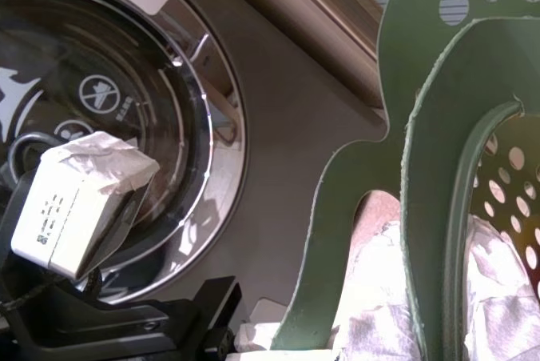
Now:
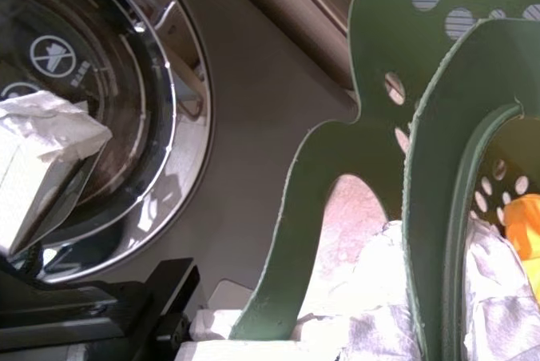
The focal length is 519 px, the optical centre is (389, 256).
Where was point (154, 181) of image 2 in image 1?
[194, 206]
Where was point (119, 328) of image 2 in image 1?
[171, 342]
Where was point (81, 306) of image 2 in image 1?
[136, 324]
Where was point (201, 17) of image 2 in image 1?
[232, 46]
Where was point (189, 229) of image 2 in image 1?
[227, 250]
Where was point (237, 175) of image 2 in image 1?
[272, 197]
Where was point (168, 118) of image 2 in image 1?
[206, 145]
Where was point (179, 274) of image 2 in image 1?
[222, 291]
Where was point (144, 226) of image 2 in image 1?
[185, 249]
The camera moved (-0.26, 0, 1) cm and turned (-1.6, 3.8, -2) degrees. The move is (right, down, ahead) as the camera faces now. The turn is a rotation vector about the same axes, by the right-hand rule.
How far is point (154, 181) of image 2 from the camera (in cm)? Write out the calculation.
In image 1: (194, 206)
Lens distortion: small
With the camera's turn undone = (194, 206) rotated by (1.6, -3.8, 2) degrees = (155, 182)
Shift in x = 155 - 154 = 1 px, too small to triangulate
Depth ≈ 89.2 cm
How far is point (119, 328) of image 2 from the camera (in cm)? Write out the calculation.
In image 1: (171, 342)
Lens distortion: small
With the camera's turn undone = (171, 342) rotated by (1.6, -3.8, 2) degrees = (128, 321)
Shift in x = 128 - 119 = 9 px, too small to triangulate
Depth ≈ 18.0 cm
